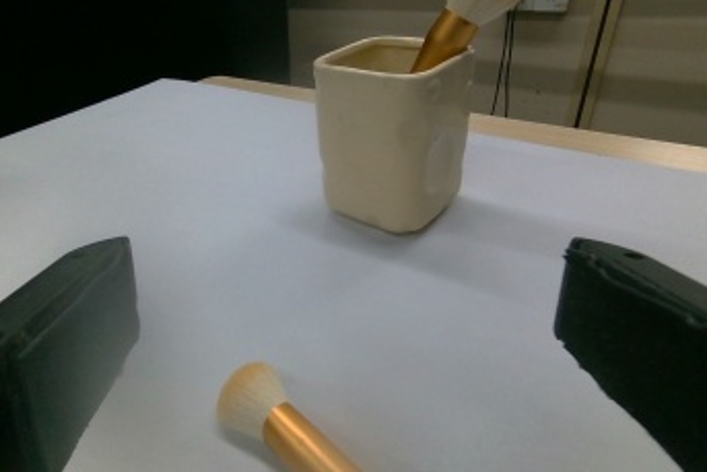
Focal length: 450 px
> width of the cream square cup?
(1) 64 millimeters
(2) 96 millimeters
2
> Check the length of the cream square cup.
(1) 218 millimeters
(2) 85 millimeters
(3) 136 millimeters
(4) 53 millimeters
3
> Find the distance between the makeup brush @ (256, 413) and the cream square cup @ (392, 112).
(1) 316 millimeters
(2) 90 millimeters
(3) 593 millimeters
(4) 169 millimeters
4
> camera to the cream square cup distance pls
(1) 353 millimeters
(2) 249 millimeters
2
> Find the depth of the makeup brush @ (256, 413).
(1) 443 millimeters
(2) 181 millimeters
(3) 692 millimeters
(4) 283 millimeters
2
